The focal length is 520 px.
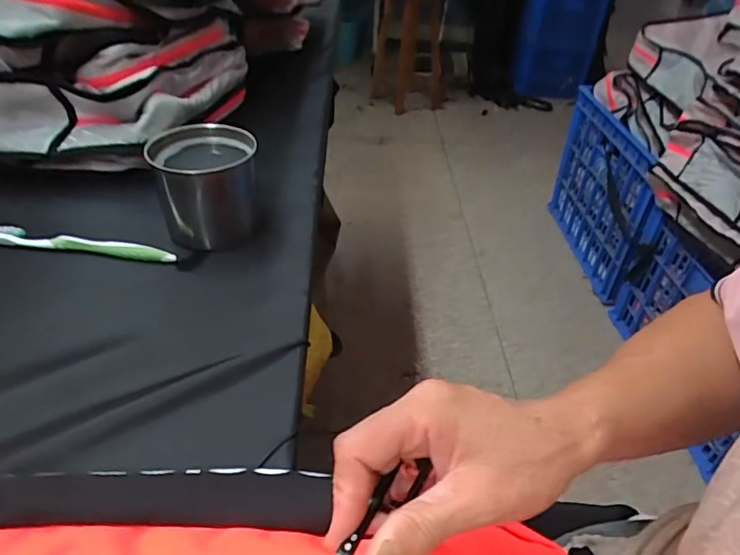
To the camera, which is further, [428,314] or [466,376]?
[428,314]

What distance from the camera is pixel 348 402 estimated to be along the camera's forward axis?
1306mm

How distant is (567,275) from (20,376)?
63.71 inches

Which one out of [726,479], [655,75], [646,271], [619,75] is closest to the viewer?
[726,479]

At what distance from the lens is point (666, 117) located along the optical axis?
1531mm

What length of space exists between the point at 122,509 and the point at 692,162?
50.84 inches

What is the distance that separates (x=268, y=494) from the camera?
0.327 metres

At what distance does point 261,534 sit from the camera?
0.987ft

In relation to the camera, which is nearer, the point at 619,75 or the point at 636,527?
the point at 636,527

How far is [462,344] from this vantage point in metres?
1.474

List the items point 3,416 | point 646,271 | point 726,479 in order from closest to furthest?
1. point 726,479
2. point 3,416
3. point 646,271

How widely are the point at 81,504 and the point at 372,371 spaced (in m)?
1.087

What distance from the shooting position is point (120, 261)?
51.5 centimetres

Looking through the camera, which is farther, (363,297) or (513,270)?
(513,270)

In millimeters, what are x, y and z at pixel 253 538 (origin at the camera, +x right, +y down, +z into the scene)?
(-66, 148, 295)

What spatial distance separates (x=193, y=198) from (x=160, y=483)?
269mm

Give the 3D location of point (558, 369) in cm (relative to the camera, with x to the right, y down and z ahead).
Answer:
(53.2, 26.0, 143.1)

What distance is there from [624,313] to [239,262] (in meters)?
1.332

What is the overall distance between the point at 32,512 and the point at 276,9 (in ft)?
3.130

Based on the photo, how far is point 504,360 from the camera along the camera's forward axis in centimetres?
144.6

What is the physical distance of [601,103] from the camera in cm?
171.2

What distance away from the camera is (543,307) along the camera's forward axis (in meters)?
1.607

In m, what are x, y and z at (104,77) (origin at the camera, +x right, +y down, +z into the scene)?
(-0.312, -0.236, 0.623)
